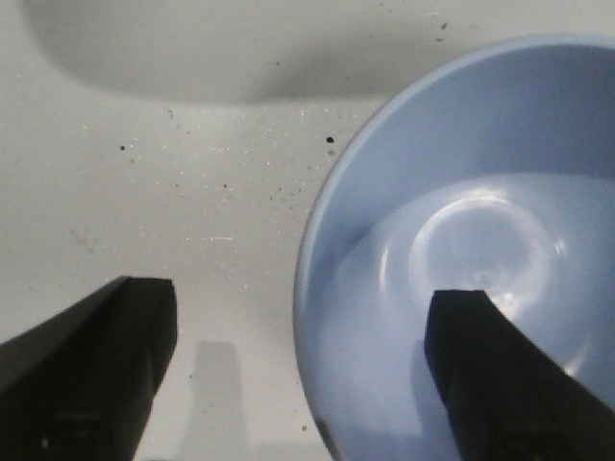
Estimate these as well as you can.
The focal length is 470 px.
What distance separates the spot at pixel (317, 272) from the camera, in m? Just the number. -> 0.128
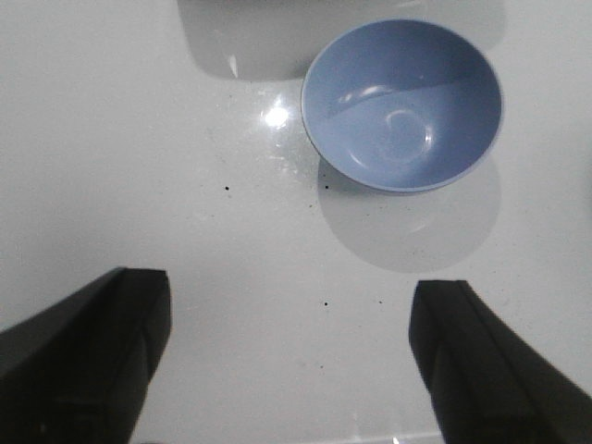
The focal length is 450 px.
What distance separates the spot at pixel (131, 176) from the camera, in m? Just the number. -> 0.371
